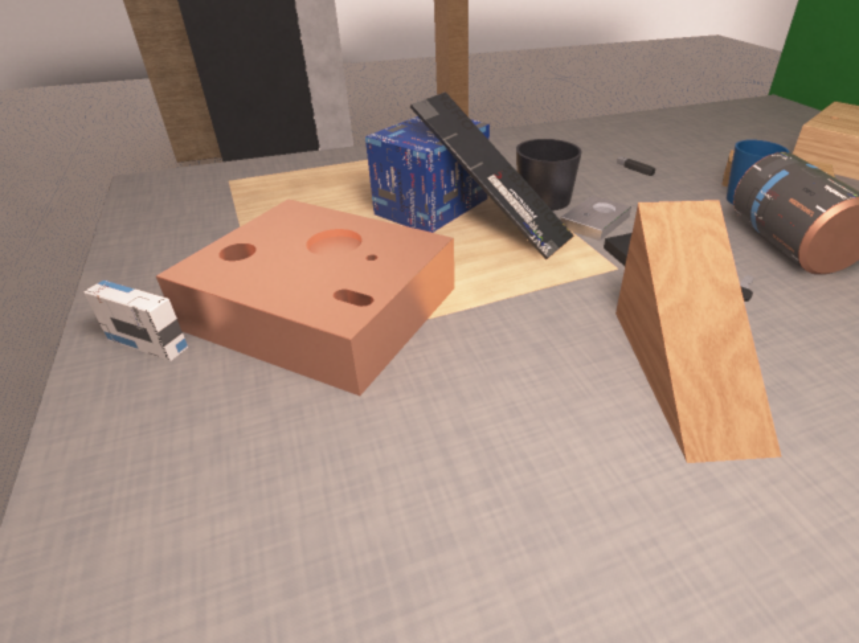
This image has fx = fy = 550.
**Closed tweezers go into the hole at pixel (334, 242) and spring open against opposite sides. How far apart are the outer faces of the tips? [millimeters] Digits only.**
43

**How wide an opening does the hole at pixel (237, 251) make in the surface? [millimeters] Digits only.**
27

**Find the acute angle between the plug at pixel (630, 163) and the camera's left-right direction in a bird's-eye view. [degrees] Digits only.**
52

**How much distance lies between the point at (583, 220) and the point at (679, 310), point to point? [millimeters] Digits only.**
210

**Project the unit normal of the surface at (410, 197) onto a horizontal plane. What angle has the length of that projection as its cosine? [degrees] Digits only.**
0

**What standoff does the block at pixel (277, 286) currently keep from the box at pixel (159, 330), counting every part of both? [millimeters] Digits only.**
12

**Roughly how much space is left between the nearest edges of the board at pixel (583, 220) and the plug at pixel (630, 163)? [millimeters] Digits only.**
115

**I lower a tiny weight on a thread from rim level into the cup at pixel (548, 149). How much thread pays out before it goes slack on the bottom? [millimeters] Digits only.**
52

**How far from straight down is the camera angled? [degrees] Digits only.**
53

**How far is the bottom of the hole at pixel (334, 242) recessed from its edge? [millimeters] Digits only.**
7

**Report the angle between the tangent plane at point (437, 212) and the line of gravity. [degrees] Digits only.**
0

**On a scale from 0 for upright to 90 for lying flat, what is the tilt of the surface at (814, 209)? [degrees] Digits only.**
40

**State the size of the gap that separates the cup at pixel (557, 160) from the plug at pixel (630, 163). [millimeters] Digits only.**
113

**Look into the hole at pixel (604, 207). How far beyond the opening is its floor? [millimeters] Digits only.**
4

